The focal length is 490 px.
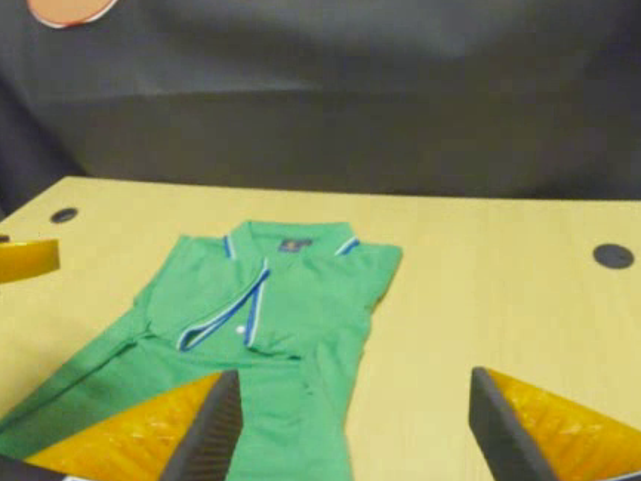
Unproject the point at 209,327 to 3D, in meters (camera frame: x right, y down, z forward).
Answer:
(-0.114, 0.104, 0.473)

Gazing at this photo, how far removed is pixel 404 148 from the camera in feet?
2.15

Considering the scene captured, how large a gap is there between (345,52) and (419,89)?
0.378ft

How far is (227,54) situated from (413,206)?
0.38m

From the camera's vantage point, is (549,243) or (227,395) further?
(549,243)

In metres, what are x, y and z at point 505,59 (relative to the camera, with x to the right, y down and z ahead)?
(0.235, -0.255, 0.526)

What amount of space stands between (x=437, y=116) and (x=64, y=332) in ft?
1.86

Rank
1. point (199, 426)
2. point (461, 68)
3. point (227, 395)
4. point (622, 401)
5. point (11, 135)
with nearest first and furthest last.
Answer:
point (199, 426) < point (227, 395) < point (622, 401) < point (461, 68) < point (11, 135)

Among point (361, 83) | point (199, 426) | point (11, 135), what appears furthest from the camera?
point (11, 135)

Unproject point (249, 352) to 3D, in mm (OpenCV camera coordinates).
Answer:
(-69, 124, 443)

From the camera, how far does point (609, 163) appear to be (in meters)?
0.57

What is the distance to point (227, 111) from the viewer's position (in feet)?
2.28

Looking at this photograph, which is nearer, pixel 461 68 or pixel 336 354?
pixel 336 354

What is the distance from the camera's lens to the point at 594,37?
467 millimetres

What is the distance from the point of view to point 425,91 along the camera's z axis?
0.59m

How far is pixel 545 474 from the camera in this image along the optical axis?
0.09 m

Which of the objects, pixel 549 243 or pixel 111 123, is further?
pixel 111 123

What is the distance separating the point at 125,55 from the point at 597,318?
79.3 centimetres

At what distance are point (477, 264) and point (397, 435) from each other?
264 millimetres

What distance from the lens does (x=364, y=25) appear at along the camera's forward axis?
0.56 metres

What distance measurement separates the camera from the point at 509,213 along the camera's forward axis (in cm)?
61.7

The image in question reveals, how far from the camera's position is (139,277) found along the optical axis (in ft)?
1.87

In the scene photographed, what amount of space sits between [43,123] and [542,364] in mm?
956
